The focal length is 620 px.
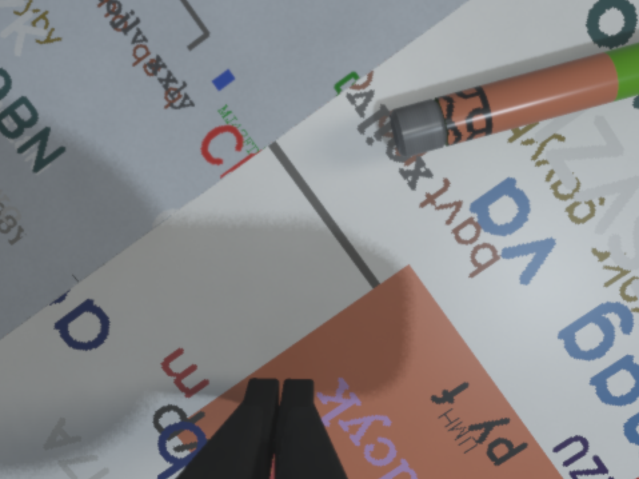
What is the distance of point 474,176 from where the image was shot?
145 millimetres

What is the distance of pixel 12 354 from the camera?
0.154m

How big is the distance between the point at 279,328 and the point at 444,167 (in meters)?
0.055

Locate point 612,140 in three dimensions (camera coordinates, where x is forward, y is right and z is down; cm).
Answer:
(14.3, 6.7, -2.3)

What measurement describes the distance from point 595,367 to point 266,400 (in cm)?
8.2

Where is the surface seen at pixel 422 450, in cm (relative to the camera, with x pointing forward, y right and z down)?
(15.8, 2.6, 5.3)

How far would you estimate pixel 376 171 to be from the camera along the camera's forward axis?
5.70 inches

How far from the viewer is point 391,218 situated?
14.7cm

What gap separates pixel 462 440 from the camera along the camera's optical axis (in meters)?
0.158

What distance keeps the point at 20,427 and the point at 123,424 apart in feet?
0.085

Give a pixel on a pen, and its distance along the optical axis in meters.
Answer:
(572, 86), 0.130 meters

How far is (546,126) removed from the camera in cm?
14.3

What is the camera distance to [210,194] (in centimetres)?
14.6

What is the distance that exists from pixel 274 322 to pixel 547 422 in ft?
0.240

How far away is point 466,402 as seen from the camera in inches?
6.12
